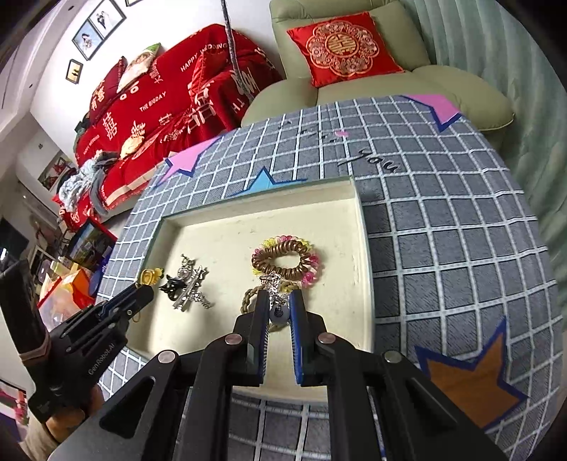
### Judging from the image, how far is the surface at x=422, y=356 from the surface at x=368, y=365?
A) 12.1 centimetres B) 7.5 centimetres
A

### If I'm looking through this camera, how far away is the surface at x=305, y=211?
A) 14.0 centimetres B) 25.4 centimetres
B

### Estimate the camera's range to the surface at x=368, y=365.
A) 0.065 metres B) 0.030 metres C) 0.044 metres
A

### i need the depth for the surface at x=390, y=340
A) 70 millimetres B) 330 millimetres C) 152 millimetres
C

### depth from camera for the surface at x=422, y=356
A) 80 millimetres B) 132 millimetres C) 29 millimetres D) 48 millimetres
B

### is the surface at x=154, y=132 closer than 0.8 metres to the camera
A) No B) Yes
A

